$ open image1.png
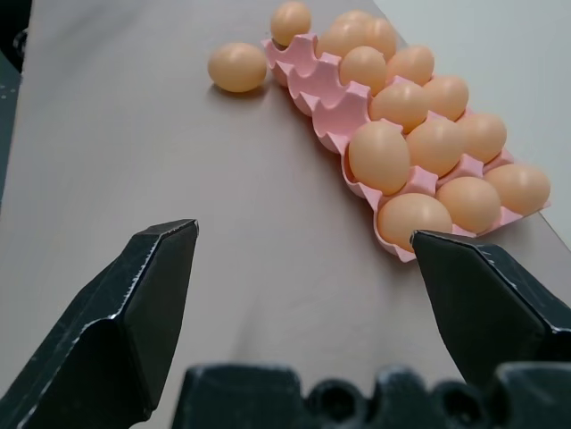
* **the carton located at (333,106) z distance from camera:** 27.0 centimetres
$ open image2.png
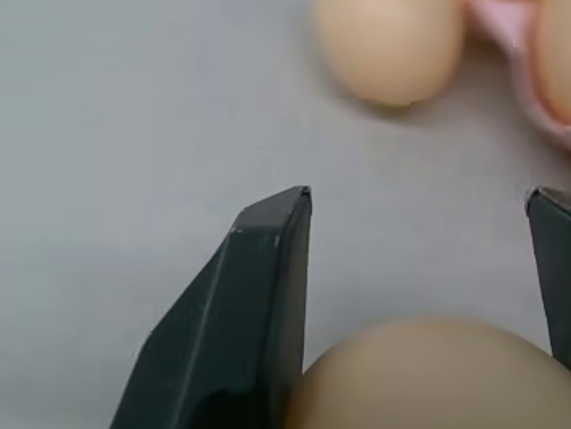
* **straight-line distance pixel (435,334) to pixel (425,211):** 8.5 centimetres
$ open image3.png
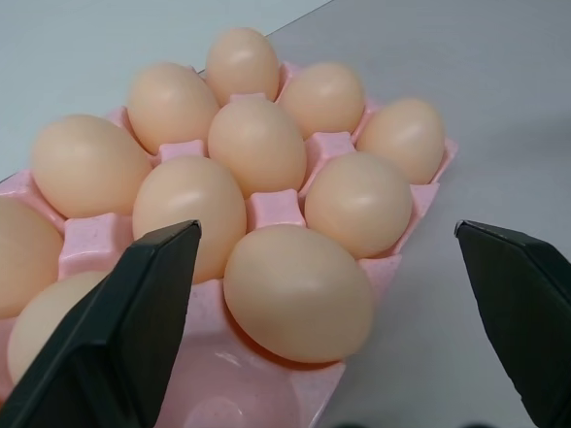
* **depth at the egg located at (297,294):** 10.2 centimetres
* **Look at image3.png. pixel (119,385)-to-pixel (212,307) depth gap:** 5.0 centimetres
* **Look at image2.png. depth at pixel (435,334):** 7.5 centimetres
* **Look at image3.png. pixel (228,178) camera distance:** 12.8 centimetres
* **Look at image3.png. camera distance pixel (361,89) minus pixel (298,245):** 7.3 centimetres
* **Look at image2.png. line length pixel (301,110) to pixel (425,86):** 3.4 centimetres
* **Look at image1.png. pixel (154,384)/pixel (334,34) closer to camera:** pixel (154,384)
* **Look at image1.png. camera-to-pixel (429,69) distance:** 30.4 centimetres
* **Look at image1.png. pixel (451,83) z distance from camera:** 28.3 centimetres
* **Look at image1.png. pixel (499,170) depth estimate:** 25.3 centimetres
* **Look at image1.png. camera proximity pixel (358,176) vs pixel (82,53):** pixel (358,176)
